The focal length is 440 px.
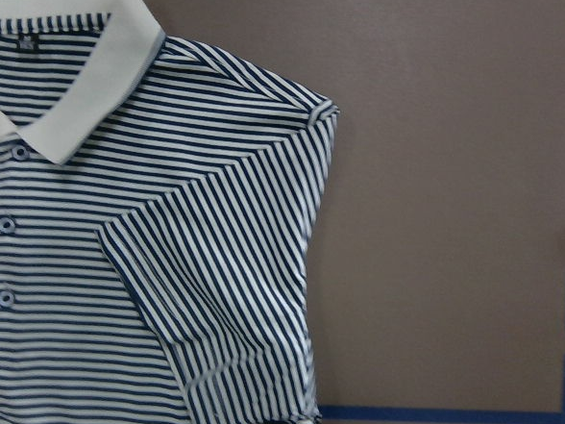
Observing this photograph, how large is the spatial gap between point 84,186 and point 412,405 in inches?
10.61

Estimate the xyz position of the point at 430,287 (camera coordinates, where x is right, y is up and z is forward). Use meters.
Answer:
(0.103, -0.052, 0.309)

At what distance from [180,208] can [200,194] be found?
1.6cm

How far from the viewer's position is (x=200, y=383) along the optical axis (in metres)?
0.294

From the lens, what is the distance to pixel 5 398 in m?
0.292

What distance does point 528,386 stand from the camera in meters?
0.309

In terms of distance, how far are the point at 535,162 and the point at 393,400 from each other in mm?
193

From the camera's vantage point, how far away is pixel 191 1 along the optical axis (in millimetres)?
310

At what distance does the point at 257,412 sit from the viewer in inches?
11.46

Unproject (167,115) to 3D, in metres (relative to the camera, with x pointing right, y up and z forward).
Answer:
(-0.079, 0.066, 0.305)

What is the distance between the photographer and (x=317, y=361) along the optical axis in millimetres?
307

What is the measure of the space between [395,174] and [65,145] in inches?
8.78

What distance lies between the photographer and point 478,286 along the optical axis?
30.9 centimetres

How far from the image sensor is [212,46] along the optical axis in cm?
30.4

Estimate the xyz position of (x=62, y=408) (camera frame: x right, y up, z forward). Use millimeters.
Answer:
(-146, -131, 294)

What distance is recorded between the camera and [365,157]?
1.020 feet

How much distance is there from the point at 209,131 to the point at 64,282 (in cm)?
14.0

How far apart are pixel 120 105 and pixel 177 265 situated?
0.114 m

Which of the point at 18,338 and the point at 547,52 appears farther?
the point at 547,52
